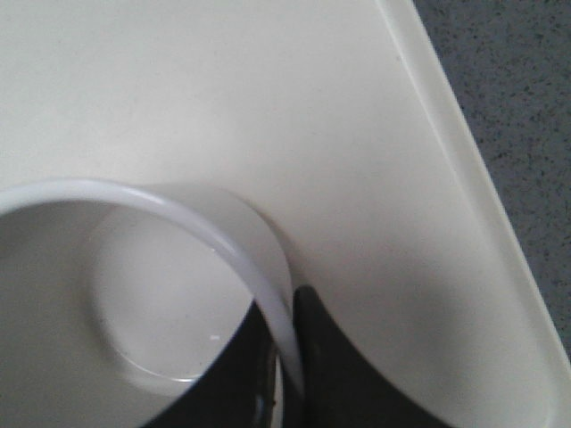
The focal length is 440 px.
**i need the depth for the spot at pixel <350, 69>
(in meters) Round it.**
0.20 meters.

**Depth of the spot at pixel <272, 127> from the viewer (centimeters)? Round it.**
19 centimeters.

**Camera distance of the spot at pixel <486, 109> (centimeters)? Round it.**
21 centimeters.

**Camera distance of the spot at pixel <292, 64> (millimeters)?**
196 millimeters.

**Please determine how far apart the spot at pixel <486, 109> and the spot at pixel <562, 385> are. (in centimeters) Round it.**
13 centimeters.

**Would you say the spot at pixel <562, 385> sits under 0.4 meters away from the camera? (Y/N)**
Y.

